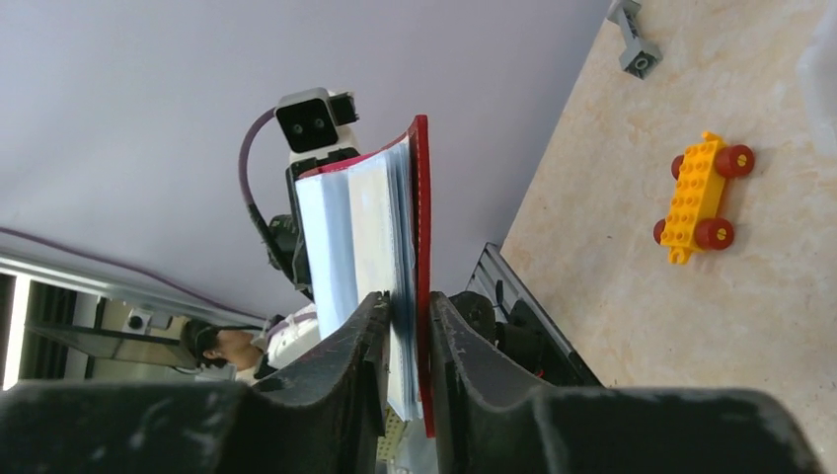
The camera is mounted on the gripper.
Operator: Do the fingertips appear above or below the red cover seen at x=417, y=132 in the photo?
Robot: below
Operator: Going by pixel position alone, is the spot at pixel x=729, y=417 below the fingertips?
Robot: yes
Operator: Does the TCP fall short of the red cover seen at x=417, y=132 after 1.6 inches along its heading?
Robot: no
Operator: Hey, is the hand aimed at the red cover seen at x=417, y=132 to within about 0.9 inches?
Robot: no
